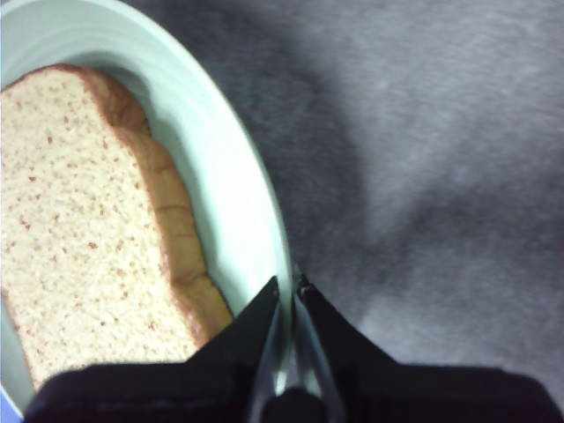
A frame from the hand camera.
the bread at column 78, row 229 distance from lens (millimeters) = 163
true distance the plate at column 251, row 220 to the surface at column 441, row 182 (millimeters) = 65
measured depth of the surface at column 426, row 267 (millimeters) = 128
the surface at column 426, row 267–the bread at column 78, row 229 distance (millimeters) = 135
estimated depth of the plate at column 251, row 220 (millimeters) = 142
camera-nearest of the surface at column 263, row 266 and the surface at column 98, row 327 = surface at column 263, row 266
